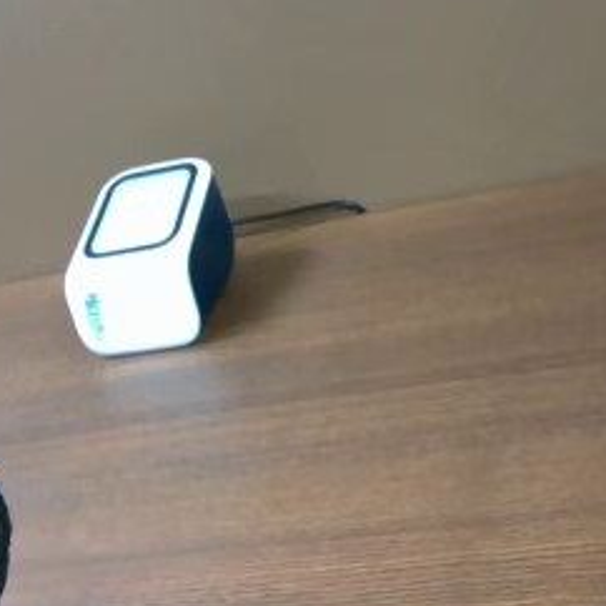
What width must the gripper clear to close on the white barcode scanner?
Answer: 11.1 cm
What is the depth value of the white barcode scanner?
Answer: 51.1 cm
